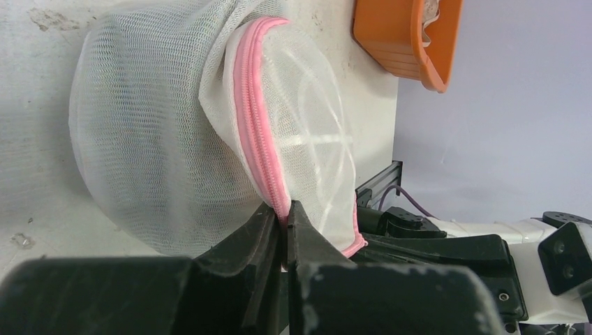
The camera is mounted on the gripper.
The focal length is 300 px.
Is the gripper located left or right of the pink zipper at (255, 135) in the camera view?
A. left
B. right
B
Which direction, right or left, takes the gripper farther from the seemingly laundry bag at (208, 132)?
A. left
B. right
B
